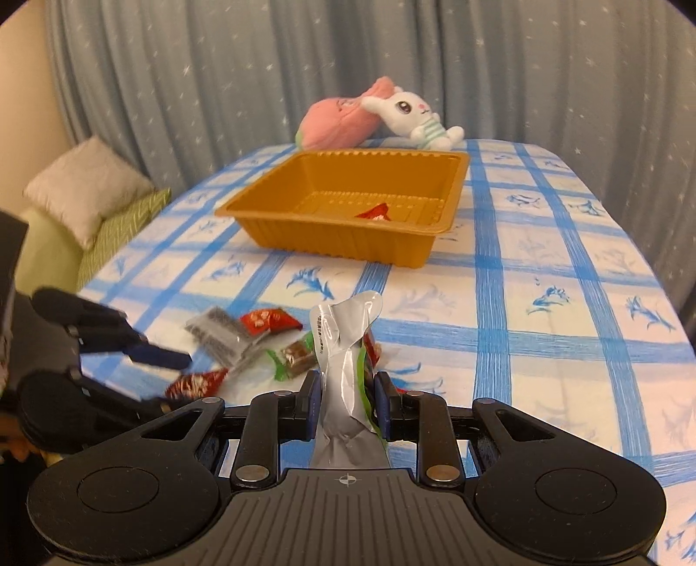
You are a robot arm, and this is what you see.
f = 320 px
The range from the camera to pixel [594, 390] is 18.3 centimeters.
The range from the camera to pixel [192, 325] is 27.1 centimeters.
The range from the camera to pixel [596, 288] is 26.1 centimeters.
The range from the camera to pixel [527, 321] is 24.7 centimeters.
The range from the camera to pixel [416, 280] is 31.0 centimeters.
